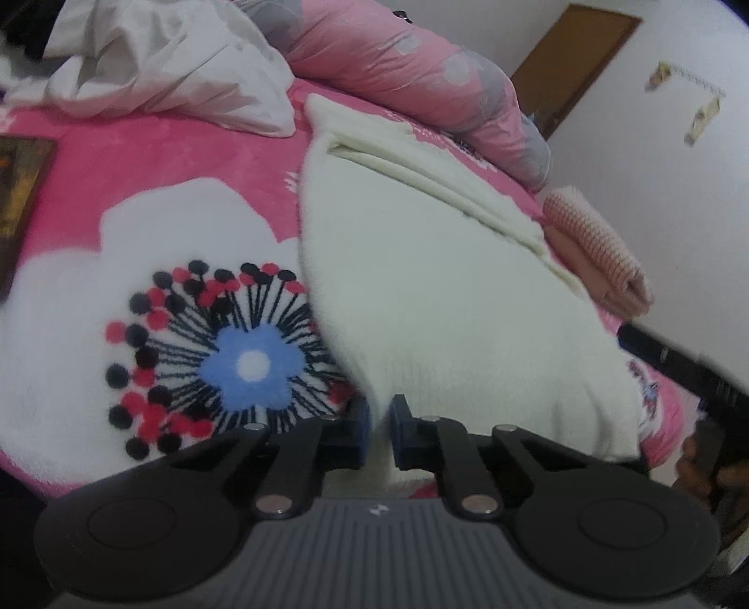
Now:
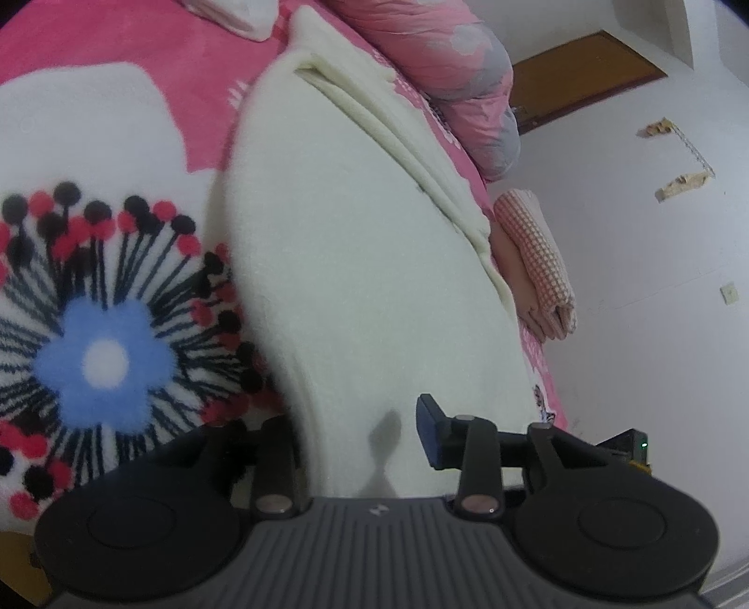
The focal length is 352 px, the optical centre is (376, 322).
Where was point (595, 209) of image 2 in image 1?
[640, 180]
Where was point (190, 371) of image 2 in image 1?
[314, 365]
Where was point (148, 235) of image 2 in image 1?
[264, 285]
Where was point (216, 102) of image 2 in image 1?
[279, 191]
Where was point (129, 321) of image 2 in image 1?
[265, 337]
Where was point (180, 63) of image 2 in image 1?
[239, 170]
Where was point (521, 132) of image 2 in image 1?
[546, 135]
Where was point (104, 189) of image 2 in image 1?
[223, 261]
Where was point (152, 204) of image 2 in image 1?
[260, 266]
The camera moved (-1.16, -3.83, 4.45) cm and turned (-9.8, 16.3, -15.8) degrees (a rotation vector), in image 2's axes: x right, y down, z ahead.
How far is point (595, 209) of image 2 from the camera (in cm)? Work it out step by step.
Same point in image 1: (640, 180)
Lens distortion: too large to triangulate
Estimated depth ≈ 148.2 cm
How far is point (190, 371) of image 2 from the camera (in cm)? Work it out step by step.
Same point in image 1: (314, 365)
Lens distortion: too large to triangulate
Estimated depth ≈ 10.6 cm
